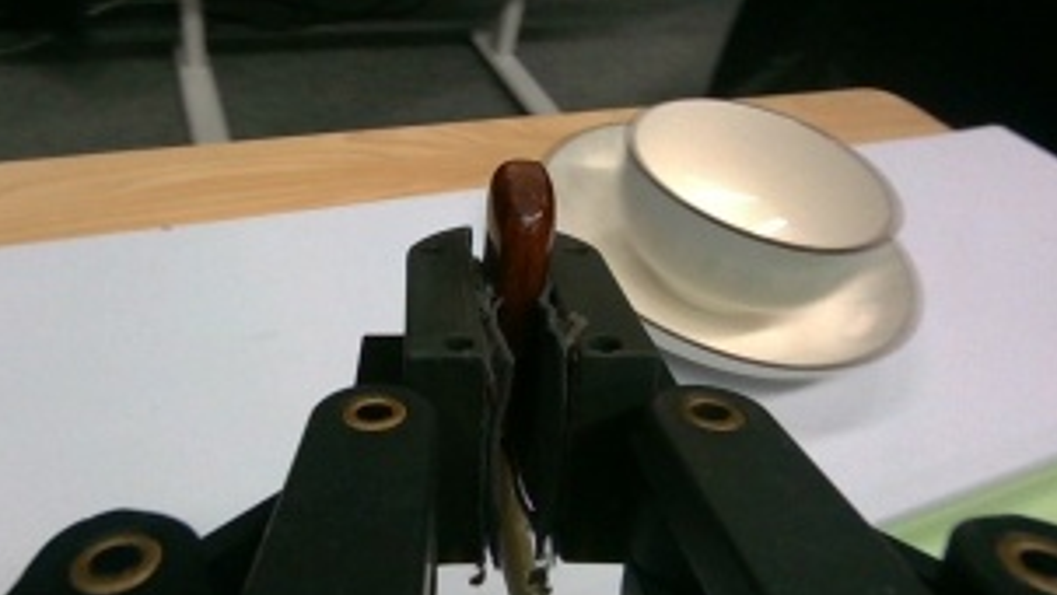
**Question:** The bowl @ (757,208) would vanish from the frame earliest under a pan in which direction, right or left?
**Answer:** left

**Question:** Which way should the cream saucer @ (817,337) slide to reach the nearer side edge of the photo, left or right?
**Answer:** right

